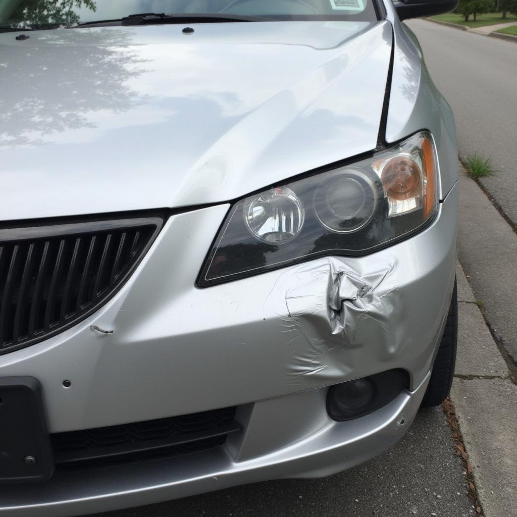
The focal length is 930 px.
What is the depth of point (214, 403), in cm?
173.6
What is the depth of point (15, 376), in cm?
167.7
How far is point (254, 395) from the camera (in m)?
1.741
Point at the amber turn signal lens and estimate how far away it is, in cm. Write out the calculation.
Pixel: (401, 177)
Endpoints: (397, 200), (404, 156)
Span in pixels = sqrt((404 - 397)^2 + (200 - 156)^2) = 45 px
Real span: about 8.9 cm
Distance = focal length * real span / span in pixels = 930 * 8.9 / 45 = 183.9 cm
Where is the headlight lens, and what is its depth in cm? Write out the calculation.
Pixel: (328, 214)
Endpoints: (202, 270), (435, 172)
Span in pixels = sqrt((435 - 202)^2 + (270 - 172)^2) = 253 px
Real span: about 49.2 cm
Distance = focal length * real span / span in pixels = 930 * 49.2 / 253 = 180.9 cm
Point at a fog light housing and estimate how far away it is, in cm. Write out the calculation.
Pixel: (364, 394)
Endpoints: (326, 410), (405, 378)
Span in pixels = sqrt((405 - 326)^2 + (410 - 378)^2) = 85 px
Real span: about 17.0 cm
Distance = focal length * real span / span in pixels = 930 * 17.0 / 85 = 186.0 cm
